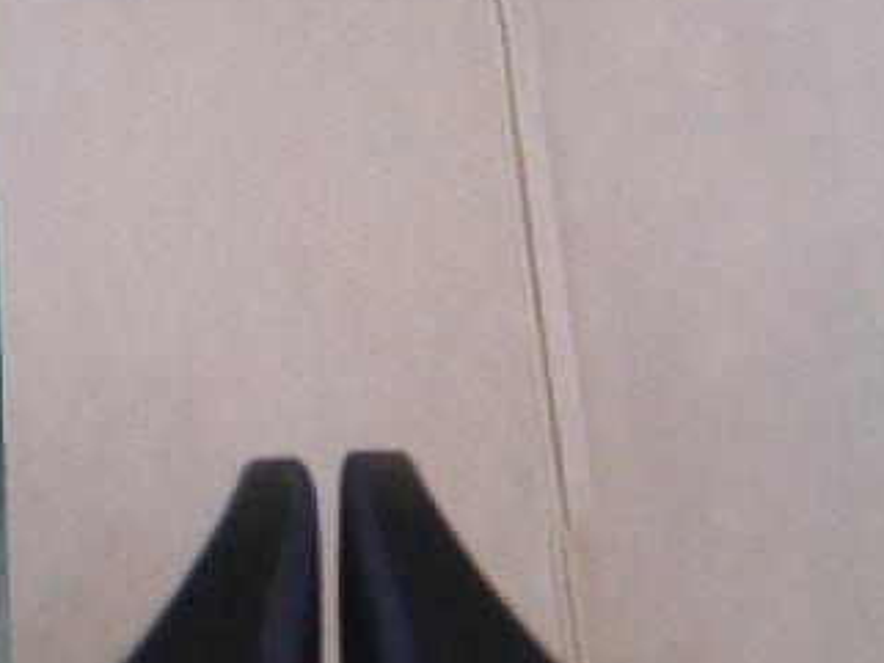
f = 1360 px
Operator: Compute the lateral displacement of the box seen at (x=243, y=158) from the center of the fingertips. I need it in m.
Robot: Left by 0.014 m
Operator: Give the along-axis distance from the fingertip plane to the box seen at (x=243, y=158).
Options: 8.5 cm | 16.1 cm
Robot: 16.1 cm
